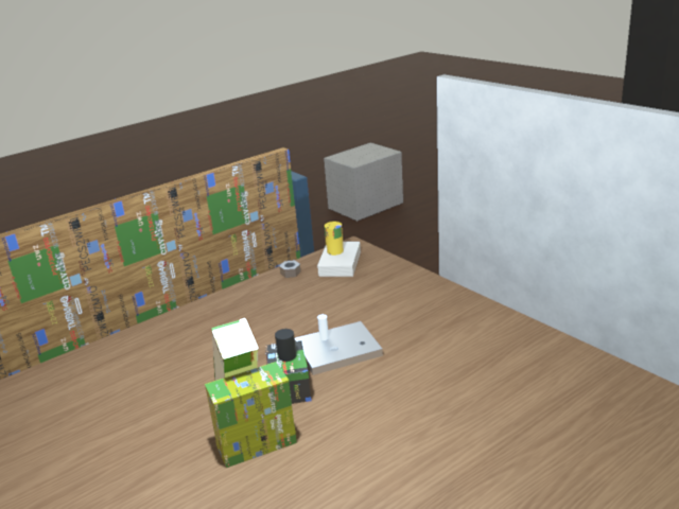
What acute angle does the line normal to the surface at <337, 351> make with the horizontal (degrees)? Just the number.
86
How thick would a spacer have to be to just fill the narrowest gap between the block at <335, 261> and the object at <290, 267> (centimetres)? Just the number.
3.5
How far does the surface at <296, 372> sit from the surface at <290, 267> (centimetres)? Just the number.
36.1
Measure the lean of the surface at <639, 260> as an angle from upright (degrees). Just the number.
0
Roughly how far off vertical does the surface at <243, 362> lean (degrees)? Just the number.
24
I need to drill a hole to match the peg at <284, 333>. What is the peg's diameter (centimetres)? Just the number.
2.6
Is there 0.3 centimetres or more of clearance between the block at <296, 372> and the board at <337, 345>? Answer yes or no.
yes
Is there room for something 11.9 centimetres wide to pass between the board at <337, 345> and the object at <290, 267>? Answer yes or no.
yes
